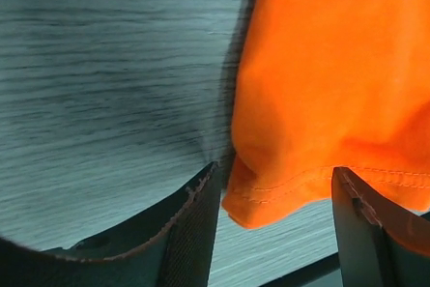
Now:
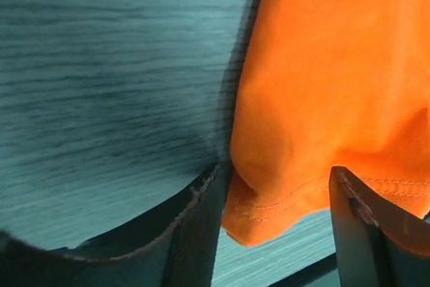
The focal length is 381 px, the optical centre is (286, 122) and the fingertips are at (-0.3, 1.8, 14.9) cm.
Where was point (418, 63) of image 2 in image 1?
[425, 53]
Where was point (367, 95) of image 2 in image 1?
[371, 84]
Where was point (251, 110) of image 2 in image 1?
[251, 93]
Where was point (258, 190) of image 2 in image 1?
[258, 173]
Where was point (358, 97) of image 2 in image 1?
[362, 85]
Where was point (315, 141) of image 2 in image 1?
[317, 129]
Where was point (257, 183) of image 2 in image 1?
[257, 165]
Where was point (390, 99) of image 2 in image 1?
[396, 89]
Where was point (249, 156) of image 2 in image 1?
[249, 138]
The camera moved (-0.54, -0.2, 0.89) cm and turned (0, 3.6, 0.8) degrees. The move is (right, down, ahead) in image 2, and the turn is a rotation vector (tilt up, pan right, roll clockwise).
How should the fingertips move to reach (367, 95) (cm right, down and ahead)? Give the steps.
Same point in image 1: (371, 84)
Lens distortion: too large to triangulate
Depth by eye ~ 16.3 cm
Right of the camera = (x - centre x) * depth / focal length = (367 - 286) * 16.3 / 381 = 3.5 cm
Down from the camera = (y - centre y) * depth / focal length = (95 - 122) * 16.3 / 381 = -1.2 cm
Offset = (right, down, depth) - fingertips = (3.5, -1.2, 16.3) - (-0.3, 1.8, 14.9) = (3.8, -3.0, 1.4) cm
Between the fingers? no
